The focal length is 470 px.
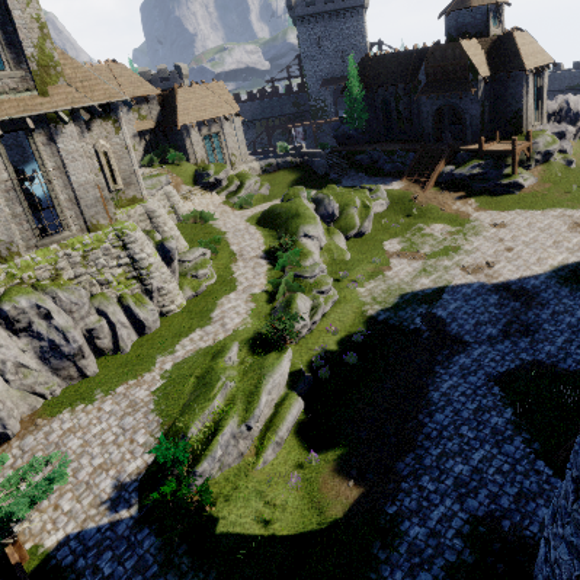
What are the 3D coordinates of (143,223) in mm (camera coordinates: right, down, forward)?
(-8394, -4003, 27680)

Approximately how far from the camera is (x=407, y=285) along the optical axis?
90.9 feet

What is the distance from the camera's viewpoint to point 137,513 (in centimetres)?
1552

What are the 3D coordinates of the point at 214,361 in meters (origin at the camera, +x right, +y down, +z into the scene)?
(-3.10, 2.92, 20.32)

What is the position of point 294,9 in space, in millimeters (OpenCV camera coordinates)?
(728, -39314, 62520)

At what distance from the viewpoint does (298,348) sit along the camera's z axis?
2280 centimetres

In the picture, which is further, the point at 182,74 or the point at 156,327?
the point at 182,74

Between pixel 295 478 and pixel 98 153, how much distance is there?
19.5 metres

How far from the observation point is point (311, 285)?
26156 millimetres

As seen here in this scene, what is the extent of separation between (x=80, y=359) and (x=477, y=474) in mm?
16442

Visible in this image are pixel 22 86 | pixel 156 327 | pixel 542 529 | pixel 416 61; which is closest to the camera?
pixel 542 529

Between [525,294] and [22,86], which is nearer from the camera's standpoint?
[22,86]

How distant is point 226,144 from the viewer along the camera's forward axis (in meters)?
47.8

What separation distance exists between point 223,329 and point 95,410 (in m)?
6.45

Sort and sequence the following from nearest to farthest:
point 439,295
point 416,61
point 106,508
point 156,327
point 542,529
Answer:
point 542,529
point 106,508
point 156,327
point 439,295
point 416,61

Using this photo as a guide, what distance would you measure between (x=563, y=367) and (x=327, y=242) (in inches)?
722

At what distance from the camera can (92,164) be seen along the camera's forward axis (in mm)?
22758

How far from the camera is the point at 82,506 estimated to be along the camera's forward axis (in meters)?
16.2

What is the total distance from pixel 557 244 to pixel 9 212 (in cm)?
3044

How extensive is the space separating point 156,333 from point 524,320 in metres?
18.4

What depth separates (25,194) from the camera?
76.8ft

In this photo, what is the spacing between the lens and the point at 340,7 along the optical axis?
2444 inches
